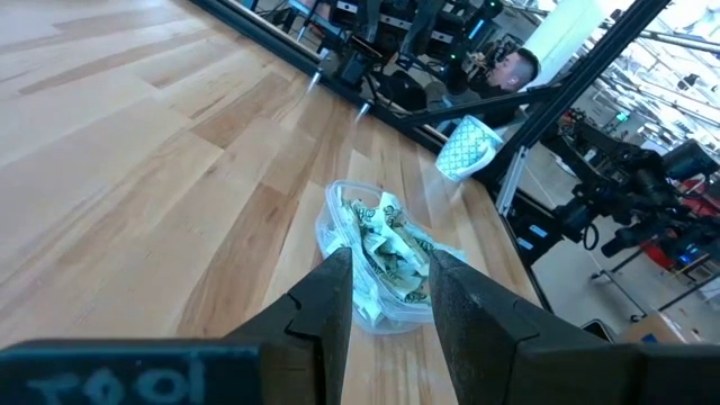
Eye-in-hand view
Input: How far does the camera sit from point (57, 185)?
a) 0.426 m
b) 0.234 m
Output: b
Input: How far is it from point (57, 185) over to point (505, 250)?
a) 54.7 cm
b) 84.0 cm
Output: a
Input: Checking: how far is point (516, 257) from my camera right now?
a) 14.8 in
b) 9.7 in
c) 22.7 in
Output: c
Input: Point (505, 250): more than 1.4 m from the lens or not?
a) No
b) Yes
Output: a
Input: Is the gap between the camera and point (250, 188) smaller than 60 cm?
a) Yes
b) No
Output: a
